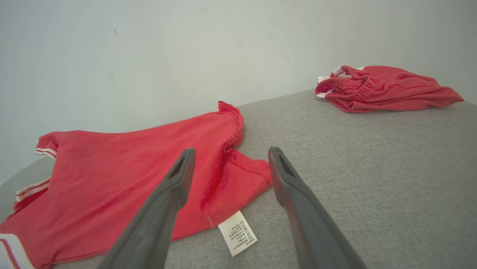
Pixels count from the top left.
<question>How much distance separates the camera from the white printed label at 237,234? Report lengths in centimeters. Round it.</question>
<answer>Its depth is about 17 cm.</answer>
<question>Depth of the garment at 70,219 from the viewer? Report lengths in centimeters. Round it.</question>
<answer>Maybe 21 cm.</answer>
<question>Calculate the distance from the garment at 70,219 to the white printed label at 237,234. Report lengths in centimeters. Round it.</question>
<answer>My estimate is 21 cm.</answer>
